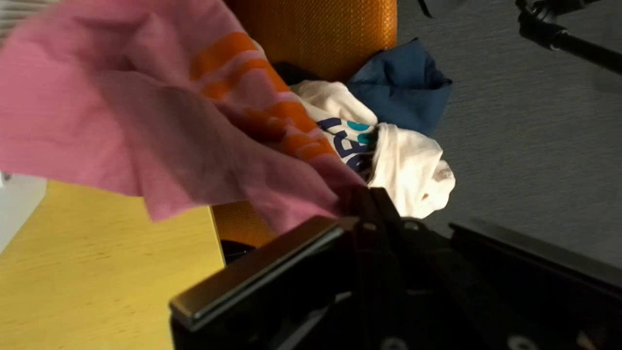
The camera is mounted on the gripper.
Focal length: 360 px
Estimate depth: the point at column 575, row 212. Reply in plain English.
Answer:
The point at column 575, row 212 is at a depth of 176.3cm.
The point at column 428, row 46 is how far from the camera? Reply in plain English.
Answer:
The point at column 428, row 46 lies at roughly 129.0cm from the camera.
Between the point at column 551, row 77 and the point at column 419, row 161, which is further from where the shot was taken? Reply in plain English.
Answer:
Comparing the point at column 419, row 161 with the point at column 551, row 77, the object at greater depth is the point at column 551, row 77.
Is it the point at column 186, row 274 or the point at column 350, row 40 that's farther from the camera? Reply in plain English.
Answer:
Comparing the point at column 186, row 274 with the point at column 350, row 40, the object at greater depth is the point at column 186, row 274.
